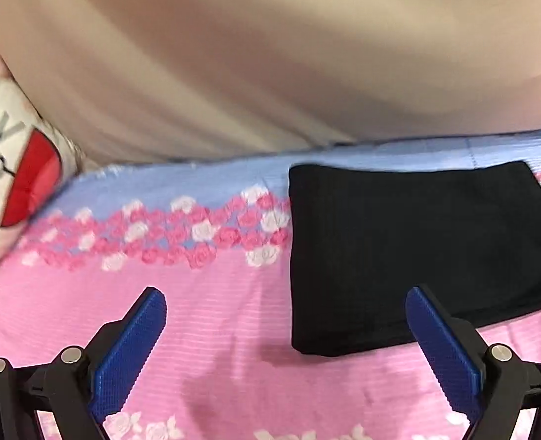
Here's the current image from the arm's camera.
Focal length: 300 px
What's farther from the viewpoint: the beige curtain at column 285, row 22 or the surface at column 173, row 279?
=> The surface at column 173, row 279, I'd say.
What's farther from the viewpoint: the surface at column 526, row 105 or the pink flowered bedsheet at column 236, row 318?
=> The surface at column 526, row 105, I'd say.
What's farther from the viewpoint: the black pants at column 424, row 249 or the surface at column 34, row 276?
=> The surface at column 34, row 276, I'd say.
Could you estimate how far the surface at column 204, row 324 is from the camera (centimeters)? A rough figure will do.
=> I'd estimate 26 cm.
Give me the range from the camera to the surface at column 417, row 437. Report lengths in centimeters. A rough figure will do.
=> I'd say 15 cm.
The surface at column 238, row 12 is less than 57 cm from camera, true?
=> yep
